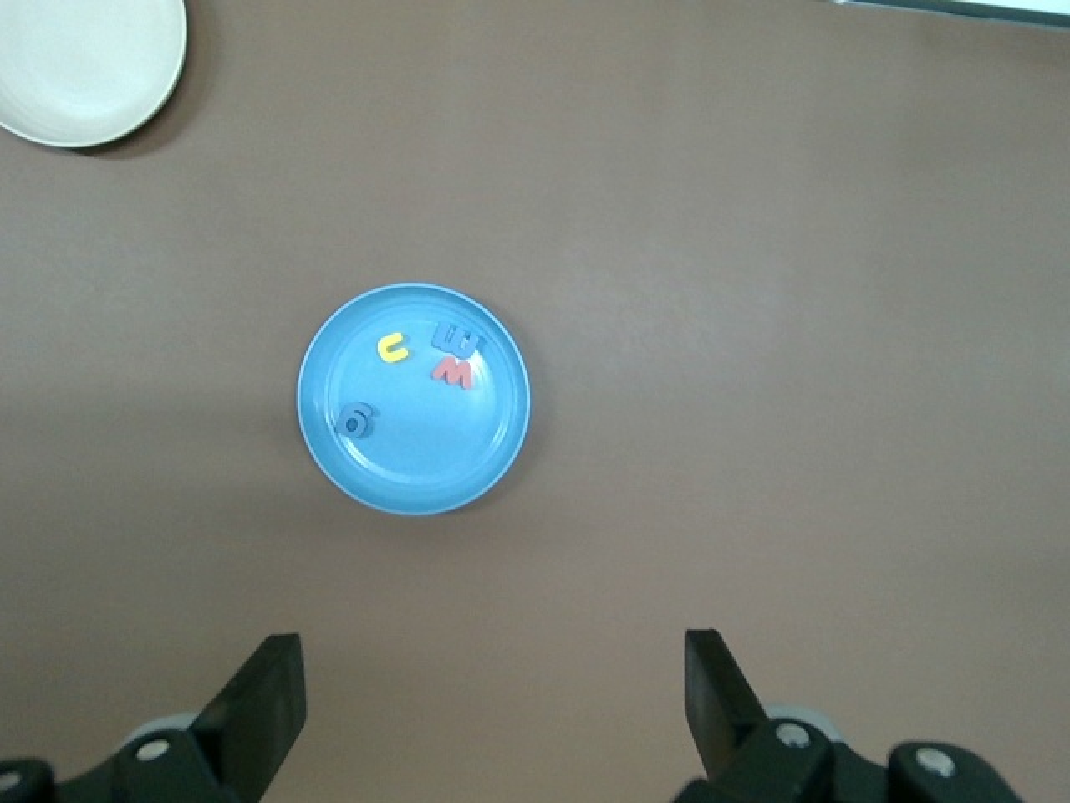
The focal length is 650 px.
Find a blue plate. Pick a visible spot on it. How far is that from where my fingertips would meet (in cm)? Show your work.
Where the fingertips would meet: at (496, 639), depth ≈ 16.4 cm
Blue plate: at (437, 460), depth ≈ 57.3 cm
Forward = object depth - fingertip depth = 57.3 - 16.4 = 40.9 cm
Right of the fingertips ≈ -7.9 cm
Down from the fingertips ≈ -1.0 cm
Total distance = √(forward² + right² + down²) = √(40.9² + (-7.9)² + (-1.0)²) = 41.7 cm
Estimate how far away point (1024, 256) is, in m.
0.578
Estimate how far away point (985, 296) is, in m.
0.579
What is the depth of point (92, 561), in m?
0.578
